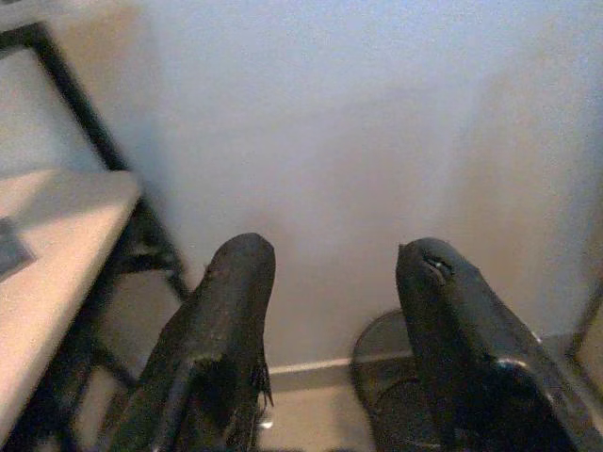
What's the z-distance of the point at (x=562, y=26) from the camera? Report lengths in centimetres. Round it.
about 45 centimetres
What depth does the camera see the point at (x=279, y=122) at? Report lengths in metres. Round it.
about 0.50 metres
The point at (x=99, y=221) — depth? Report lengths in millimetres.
about 401 millimetres
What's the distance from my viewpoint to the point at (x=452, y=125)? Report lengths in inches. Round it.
about 20 inches
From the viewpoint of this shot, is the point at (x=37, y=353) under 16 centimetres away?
nope
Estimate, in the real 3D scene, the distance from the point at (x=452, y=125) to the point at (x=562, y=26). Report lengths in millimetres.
about 155 millimetres
